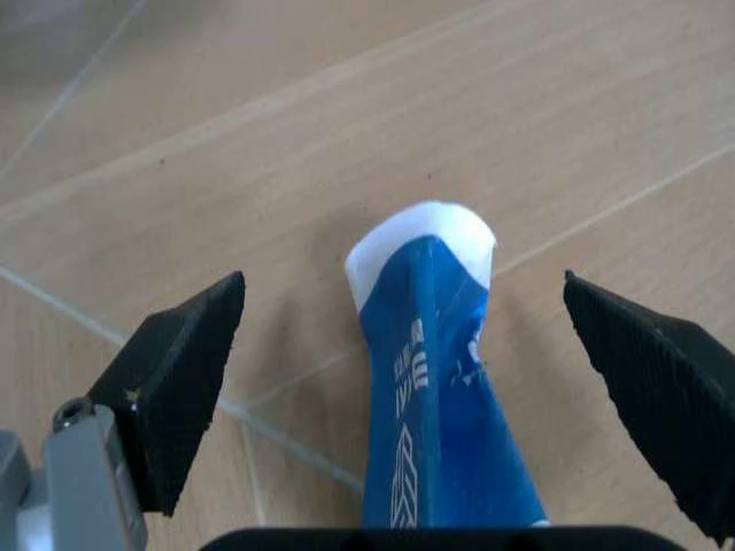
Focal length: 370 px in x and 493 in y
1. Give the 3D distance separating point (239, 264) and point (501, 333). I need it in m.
0.128 m.
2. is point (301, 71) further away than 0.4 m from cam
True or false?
False.
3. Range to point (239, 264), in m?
0.187 m.
